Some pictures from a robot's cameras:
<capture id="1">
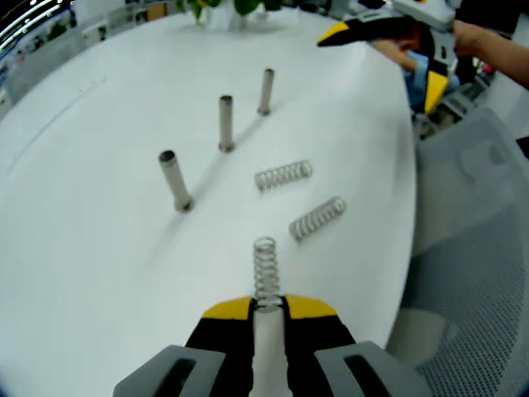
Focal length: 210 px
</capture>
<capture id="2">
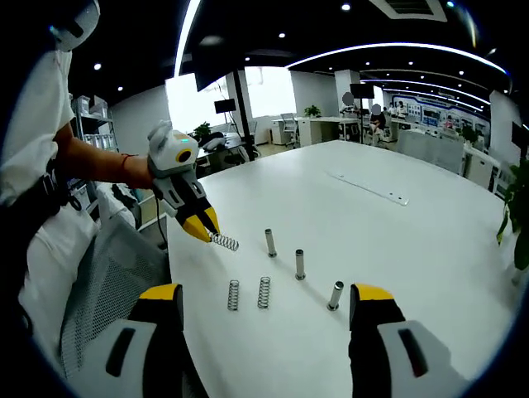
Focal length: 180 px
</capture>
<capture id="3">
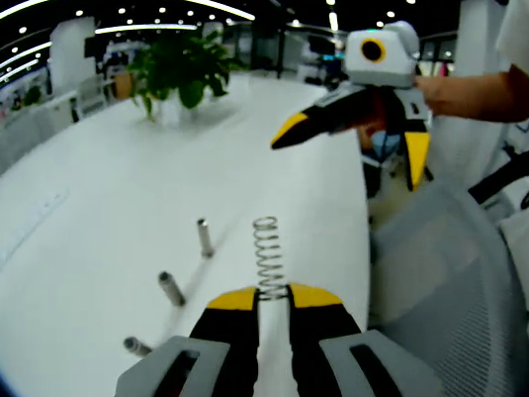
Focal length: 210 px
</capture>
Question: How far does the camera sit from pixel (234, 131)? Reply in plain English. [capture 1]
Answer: 0.215 m from the camera.

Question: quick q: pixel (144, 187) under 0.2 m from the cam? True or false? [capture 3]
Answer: false

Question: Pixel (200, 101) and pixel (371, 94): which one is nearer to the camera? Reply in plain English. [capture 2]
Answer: That's pixel (371, 94).

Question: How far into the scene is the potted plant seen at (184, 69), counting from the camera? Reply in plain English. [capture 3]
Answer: About 0.462 m from the camera.

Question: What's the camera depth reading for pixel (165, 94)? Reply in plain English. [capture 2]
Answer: 3.179 m from the camera.

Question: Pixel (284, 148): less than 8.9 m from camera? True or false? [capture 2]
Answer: true

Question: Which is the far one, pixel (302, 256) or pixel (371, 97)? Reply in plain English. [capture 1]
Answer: pixel (371, 97)

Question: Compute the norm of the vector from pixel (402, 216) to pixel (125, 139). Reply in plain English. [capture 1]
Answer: Around 0.317 m.

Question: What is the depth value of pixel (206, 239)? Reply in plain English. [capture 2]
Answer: Pixel (206, 239) sits about 0.250 m away.

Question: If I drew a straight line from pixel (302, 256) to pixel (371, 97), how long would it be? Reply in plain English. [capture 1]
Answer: Somewhere around 0.340 m.

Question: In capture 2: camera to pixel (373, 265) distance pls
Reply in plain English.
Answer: Somewhere near 0.251 m.

